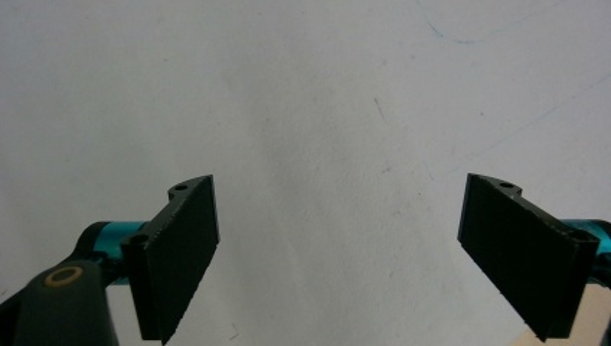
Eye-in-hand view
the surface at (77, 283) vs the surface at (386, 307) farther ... the surface at (386, 307)
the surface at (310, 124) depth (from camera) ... 19.1 cm
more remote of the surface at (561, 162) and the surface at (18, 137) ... the surface at (561, 162)
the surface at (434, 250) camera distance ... 20.5 cm
